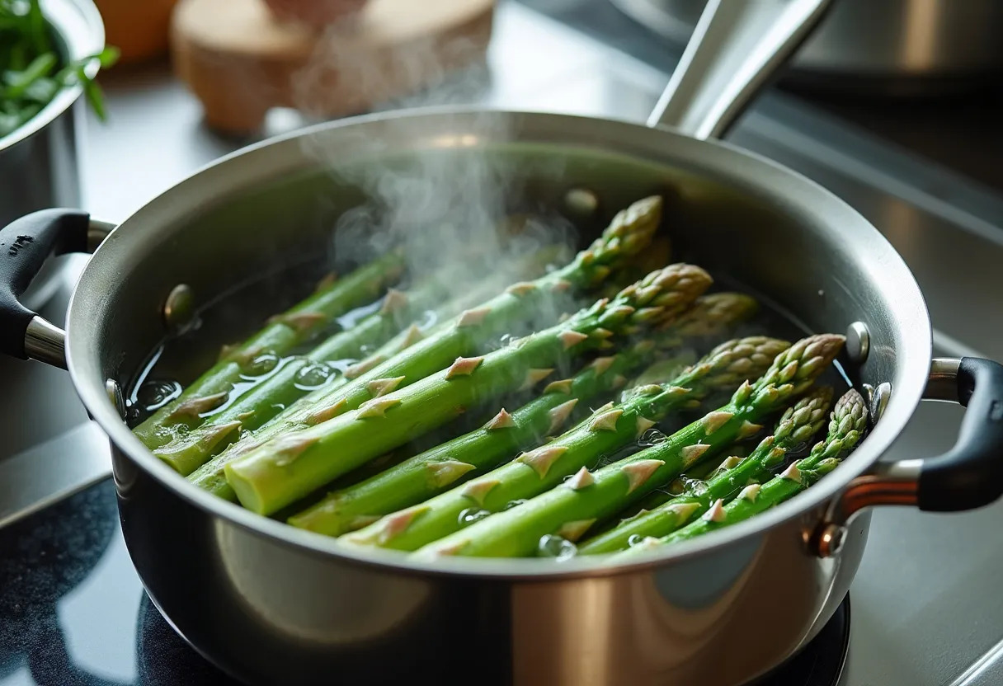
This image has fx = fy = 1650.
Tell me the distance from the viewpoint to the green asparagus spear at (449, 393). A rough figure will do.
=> Approximately 19 inches.
